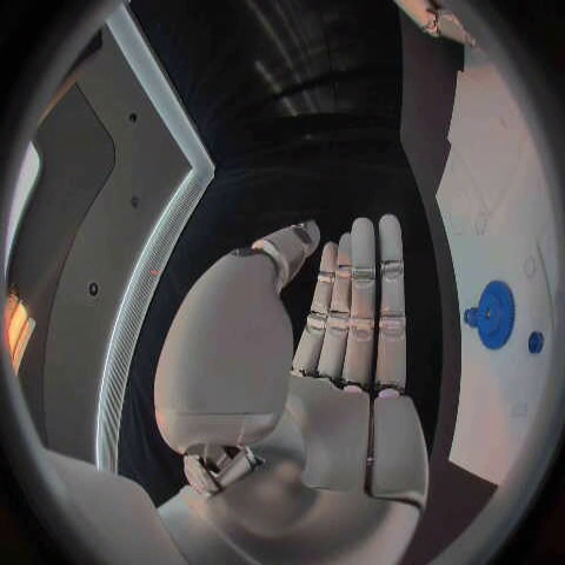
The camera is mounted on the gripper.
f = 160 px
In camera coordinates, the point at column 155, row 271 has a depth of 111.0cm.
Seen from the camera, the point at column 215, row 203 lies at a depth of 121.7cm.
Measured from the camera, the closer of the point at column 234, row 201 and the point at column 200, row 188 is the point at column 234, row 201.
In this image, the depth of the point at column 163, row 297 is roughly 103.0cm.
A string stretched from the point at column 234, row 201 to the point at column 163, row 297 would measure 81.7cm.
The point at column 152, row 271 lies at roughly 108.9cm from the camera.
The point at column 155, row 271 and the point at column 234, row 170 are 102.9cm apart.
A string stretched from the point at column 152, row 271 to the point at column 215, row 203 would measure 73.0cm.
